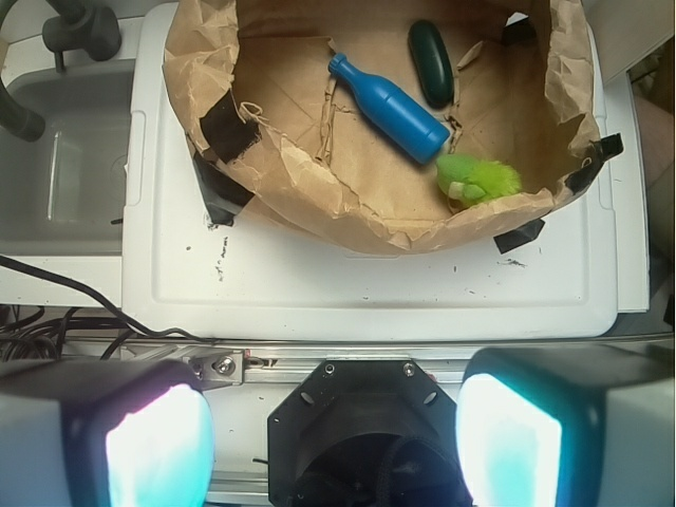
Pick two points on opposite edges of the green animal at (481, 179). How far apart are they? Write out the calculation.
Physical span ≈ 5.5 cm
Opposite edges: (437, 183), (519, 176)
Apparent span = sqrt((519 - 437)^2 + (183 - 176)^2) = 82 px
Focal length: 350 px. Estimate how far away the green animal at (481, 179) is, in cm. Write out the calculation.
Depth = focal length * physical span / apparent span = 350 * 5.5 / 82 = 23.5 cm
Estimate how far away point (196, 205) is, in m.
0.29
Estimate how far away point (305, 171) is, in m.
0.17
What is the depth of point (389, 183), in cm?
28.2
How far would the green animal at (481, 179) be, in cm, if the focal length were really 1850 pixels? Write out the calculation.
Depth = focal length * physical span / apparent span = 1850 * 5.5 / 82 = 124.1 cm
